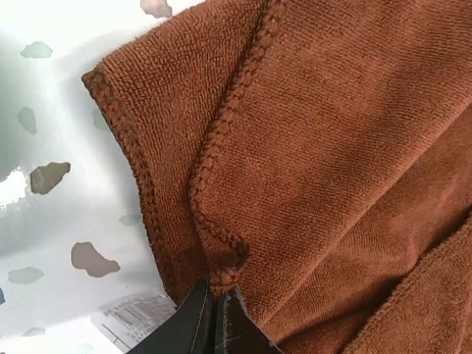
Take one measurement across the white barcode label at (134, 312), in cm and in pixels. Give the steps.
Real span ≈ 2.9 cm
Endpoints: (106, 336), (158, 293)
Apparent span = √((158 - 106)² + (336 - 293)²) = 67 px
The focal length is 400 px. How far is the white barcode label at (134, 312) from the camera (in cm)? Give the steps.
Depth = focal length × real span / apparent span = 400 × 2.9 / 67 = 17.3 cm
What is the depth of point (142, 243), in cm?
15.5
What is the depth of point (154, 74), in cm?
12.3
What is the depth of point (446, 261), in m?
0.204
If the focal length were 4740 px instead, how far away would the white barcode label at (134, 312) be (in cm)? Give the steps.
Depth = focal length × real span / apparent span = 4740 × 2.9 / 67 = 205.2 cm
